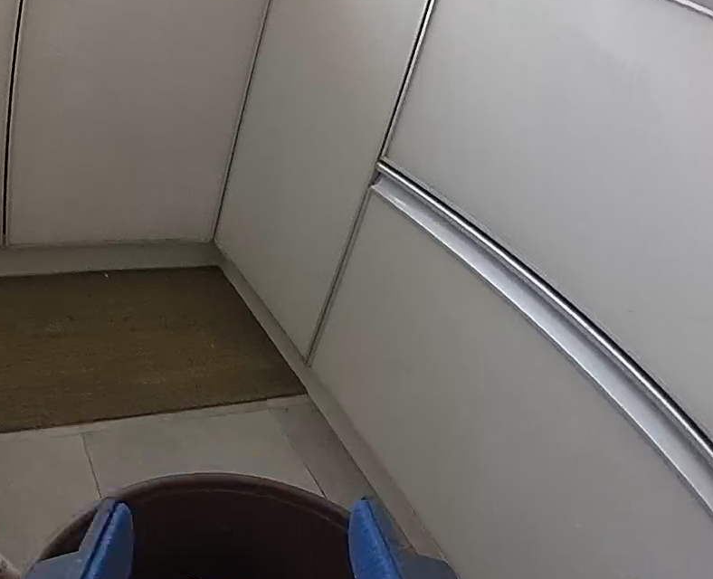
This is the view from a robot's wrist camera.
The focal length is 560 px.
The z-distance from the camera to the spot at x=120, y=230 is 946mm.
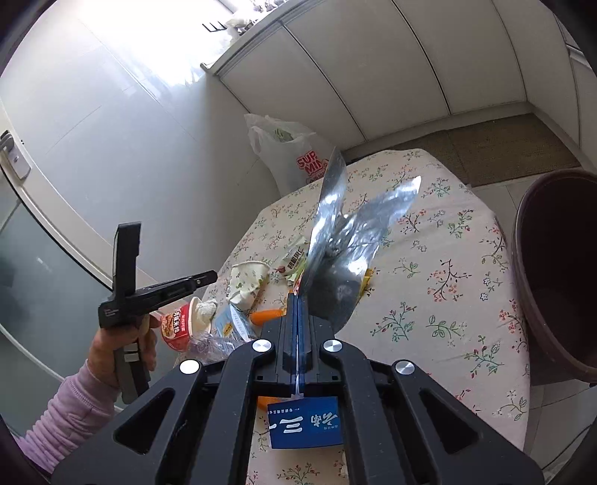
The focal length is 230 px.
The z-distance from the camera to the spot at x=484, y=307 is 170mm.
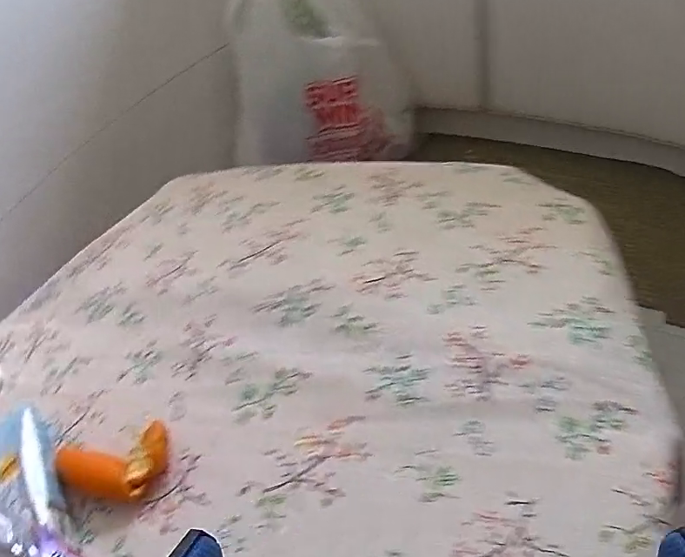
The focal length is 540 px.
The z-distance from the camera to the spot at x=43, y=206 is 652mm.
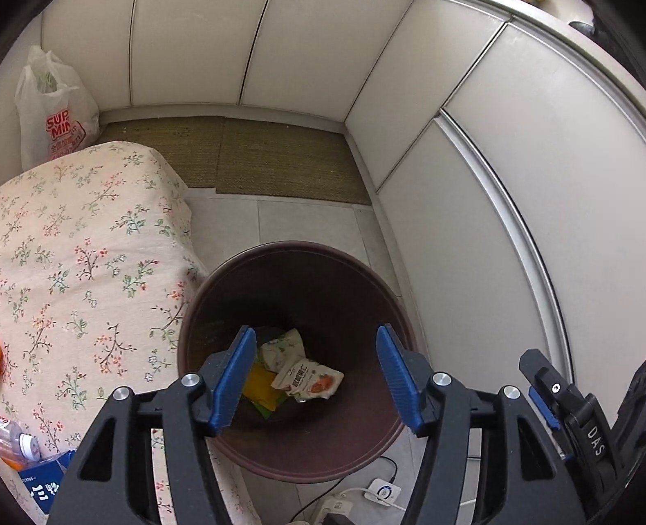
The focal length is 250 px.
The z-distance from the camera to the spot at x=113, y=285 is 205mm.
